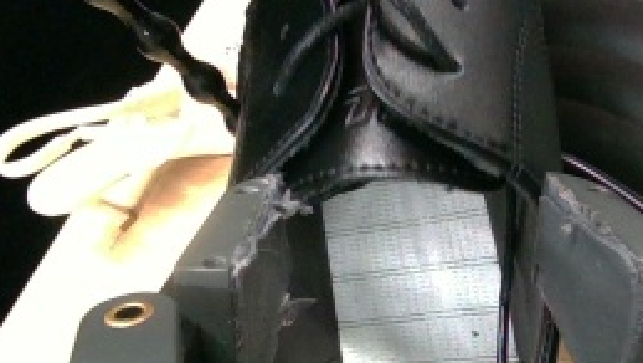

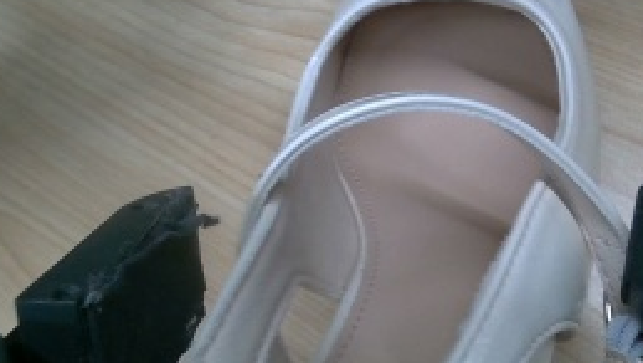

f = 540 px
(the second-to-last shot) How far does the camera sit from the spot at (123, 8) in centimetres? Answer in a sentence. The distance between the camera and the spot at (123, 8) comes out to 19.3 centimetres.
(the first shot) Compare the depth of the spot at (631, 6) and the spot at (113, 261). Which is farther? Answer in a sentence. When the spot at (631, 6) and the spot at (113, 261) are compared by camera distance, the farther is the spot at (113, 261).
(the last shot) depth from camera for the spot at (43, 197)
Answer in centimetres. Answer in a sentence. The distance from the camera to the spot at (43, 197) is 20.9 centimetres.
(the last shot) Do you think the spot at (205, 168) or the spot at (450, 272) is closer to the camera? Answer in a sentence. Of the spot at (205, 168) and the spot at (450, 272), the camera is closer to the spot at (450, 272).
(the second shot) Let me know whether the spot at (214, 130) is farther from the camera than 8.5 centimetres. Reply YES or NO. YES.
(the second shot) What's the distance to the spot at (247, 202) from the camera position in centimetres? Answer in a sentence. Seen from the camera, the spot at (247, 202) lies at a depth of 18.0 centimetres.
